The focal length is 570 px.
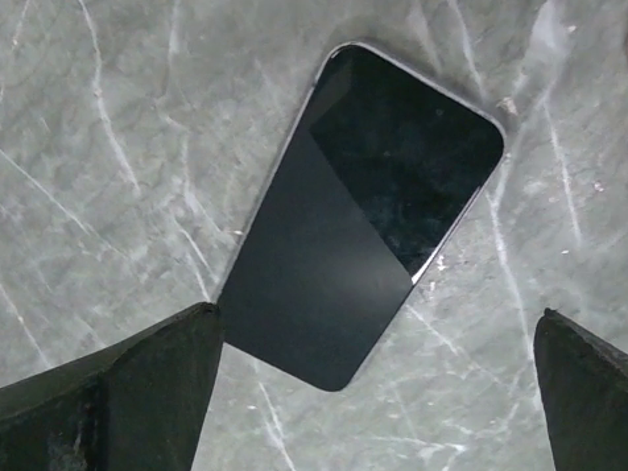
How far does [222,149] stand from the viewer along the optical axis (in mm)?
231

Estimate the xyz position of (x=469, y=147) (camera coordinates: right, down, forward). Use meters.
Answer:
(0.055, -0.031, 0.195)

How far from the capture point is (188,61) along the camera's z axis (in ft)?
0.717

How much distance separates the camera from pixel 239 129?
8.89 inches

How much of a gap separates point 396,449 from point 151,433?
7.72 inches

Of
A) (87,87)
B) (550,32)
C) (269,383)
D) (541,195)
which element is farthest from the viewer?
(269,383)

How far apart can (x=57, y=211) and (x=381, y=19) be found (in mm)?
162

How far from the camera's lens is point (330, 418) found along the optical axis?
0.281m

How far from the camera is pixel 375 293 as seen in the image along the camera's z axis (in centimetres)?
23.2

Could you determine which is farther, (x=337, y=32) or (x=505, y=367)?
(x=505, y=367)

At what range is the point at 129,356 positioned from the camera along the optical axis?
4.22 inches

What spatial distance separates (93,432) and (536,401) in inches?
8.35

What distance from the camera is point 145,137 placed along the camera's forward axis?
0.237m

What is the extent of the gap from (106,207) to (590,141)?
0.197 meters

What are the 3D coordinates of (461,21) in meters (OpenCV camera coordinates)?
(0.050, -0.072, 0.189)

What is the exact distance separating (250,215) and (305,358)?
0.224ft

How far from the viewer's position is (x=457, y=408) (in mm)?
260

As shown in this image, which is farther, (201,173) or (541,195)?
(201,173)

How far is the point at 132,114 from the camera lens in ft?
0.767

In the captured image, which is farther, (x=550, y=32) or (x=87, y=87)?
(x=87, y=87)

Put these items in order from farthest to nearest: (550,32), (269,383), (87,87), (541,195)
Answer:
(269,383) → (87,87) → (541,195) → (550,32)

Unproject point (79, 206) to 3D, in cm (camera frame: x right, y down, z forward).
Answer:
(-9.8, -1.2, 25.9)

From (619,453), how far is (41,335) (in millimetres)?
280
